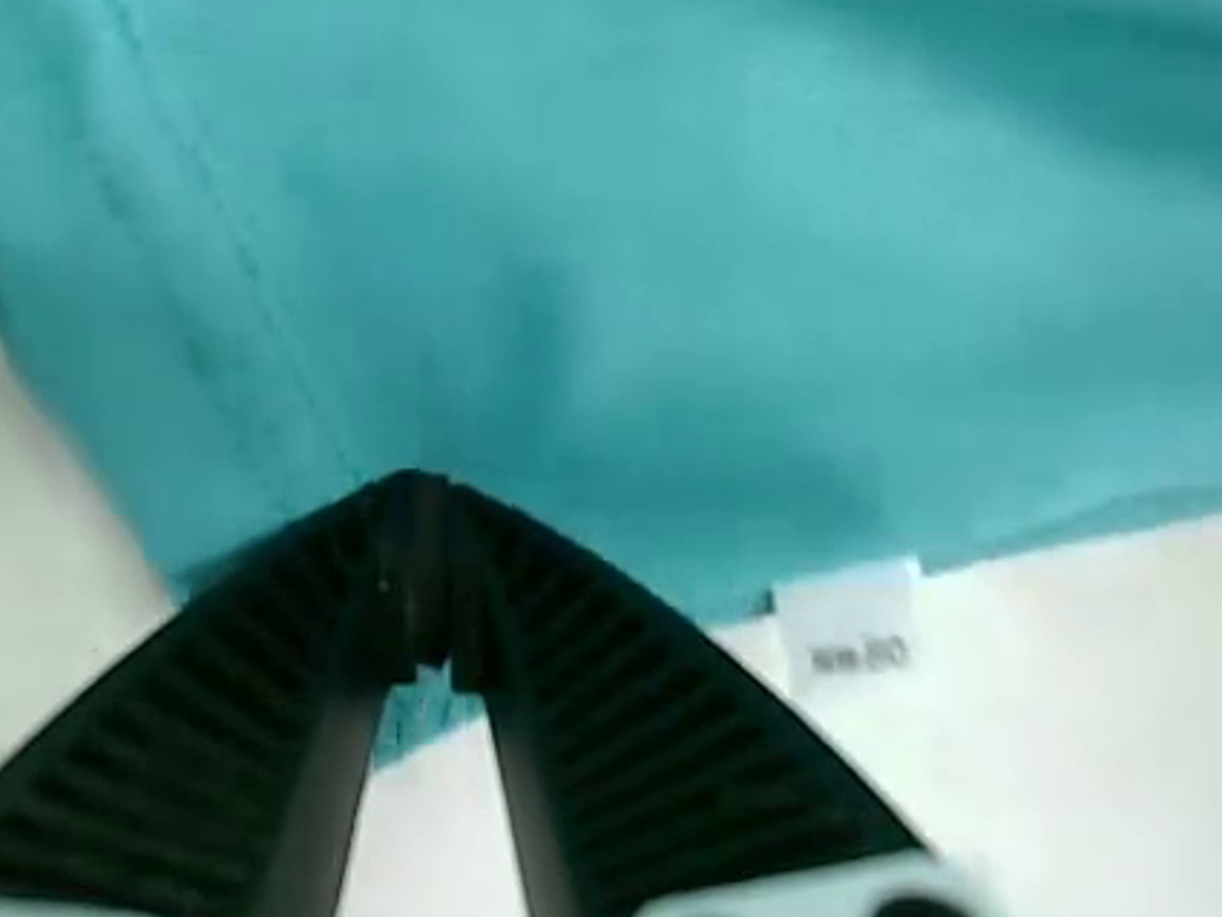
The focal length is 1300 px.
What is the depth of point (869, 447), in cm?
12.3
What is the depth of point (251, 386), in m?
0.119
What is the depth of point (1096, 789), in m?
0.144
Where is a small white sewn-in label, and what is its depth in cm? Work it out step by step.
Location: (849, 636)
Edge pixels: (779, 642), (911, 609)
Size in the image = √((911 − 779)² + (642 − 609)²) = 136 px
Actual size ≈ 1.4 cm
Depth = focal length × actual size ÷ size in the image = 1300 × 1.4 ÷ 136 = 13.4 cm
